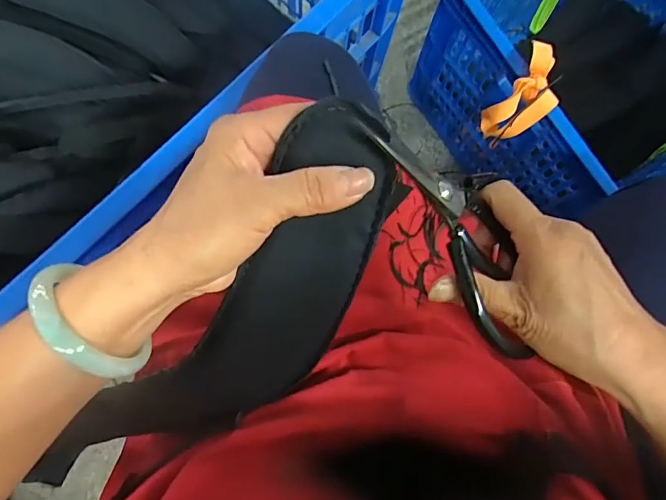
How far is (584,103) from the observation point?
824 millimetres

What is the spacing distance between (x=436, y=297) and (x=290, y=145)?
112 mm

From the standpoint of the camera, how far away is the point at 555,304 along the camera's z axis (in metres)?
0.242

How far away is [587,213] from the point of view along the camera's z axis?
0.510m

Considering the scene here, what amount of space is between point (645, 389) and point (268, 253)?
0.692ft

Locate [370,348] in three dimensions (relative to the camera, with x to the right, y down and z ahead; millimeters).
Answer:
(30, 78, 360)

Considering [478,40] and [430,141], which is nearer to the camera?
[478,40]

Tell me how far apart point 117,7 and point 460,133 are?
58.0cm

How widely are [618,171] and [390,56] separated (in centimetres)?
47.6

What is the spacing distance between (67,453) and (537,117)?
0.631 meters

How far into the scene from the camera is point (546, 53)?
1.771 feet

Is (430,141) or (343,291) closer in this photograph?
(343,291)

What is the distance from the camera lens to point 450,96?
2.532 feet

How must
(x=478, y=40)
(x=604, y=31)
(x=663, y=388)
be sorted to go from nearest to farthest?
1. (x=663, y=388)
2. (x=478, y=40)
3. (x=604, y=31)

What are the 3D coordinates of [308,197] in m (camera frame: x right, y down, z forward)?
(-0.011, -0.025, 0.216)

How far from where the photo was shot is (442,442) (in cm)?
26.0

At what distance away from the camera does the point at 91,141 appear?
1.895 ft

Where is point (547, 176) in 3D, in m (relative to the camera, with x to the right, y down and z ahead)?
(0.321, -0.110, 0.671)

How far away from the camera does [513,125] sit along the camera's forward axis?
58.4 cm

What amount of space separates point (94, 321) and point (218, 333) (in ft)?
0.227

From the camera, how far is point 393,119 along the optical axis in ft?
2.852

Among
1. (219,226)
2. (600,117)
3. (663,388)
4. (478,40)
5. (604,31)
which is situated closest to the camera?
(219,226)

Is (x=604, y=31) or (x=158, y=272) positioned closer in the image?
(x=158, y=272)
